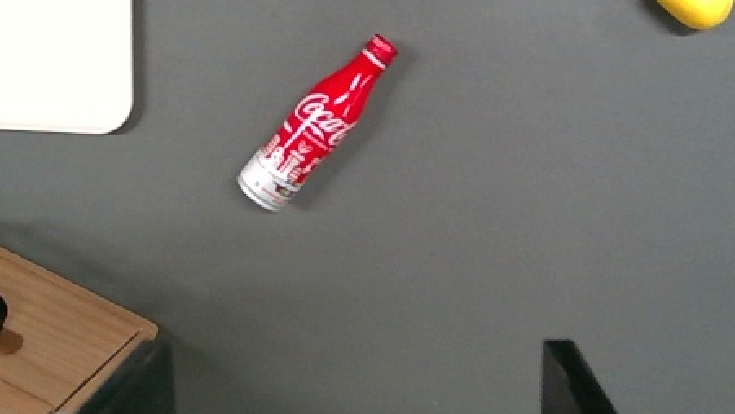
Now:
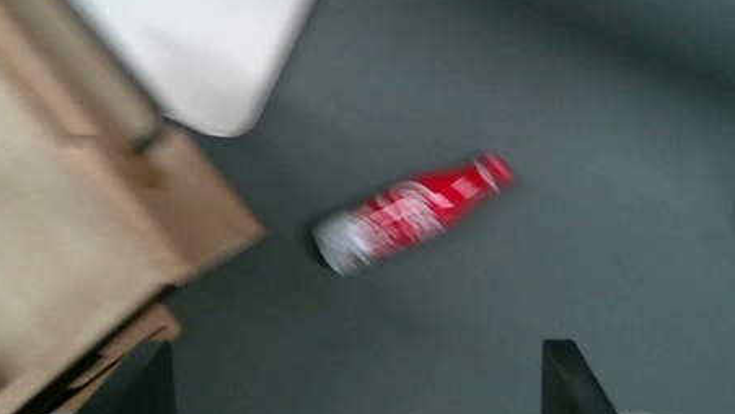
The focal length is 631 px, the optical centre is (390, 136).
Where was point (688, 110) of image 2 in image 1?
out of view
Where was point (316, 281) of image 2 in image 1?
[263, 225]
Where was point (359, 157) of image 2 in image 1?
[251, 93]
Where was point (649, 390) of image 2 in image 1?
[617, 195]
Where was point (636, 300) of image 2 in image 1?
[570, 117]
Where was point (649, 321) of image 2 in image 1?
[591, 131]
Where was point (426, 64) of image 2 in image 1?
out of view
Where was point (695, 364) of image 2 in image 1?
[649, 153]
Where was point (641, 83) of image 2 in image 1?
out of view
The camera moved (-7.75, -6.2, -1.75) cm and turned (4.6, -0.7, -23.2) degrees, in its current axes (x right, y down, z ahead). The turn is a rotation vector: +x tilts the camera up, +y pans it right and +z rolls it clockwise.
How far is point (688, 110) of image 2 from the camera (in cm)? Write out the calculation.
In image 1: out of view, so can't triangulate
Depth ≈ 60.4 cm
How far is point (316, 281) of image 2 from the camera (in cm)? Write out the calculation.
In image 1: (263, 225)
Lens distortion: small
Without the rotation = (263, 225) rotated by (-4.6, 0.7, 23.2) degrees = (234, 219)
Shift in x = 234 − 316 = -82 px
Pixels from centre = 234 − 390 = -156 px
Depth = (focal length × move right − pixels from centre × move ahead) / shift = (631 × (-7.75) − (-156) × (-1.75)) / (-82) = (-4890.25 − 273) / (-82) = -5163.25 / (-82) = 63.0 cm
